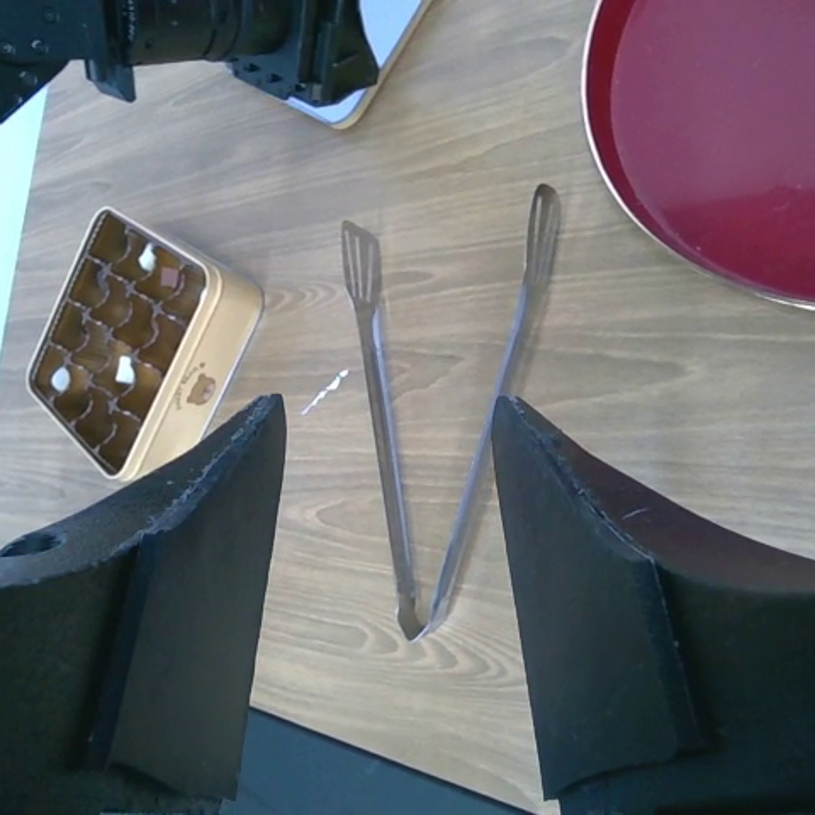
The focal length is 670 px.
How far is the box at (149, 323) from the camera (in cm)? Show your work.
Actual size ≈ 18.5 cm
Edges: (86, 455), (186, 249)
Size in the image = √((186 − 86)² + (455 − 249)²) = 229 px
Distance = focal length × actual size / size in the image = 670 × 18.5 / 229 = 54.1 cm
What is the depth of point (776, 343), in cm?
33.1
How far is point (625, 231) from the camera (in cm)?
38.7
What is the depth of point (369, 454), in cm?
45.6
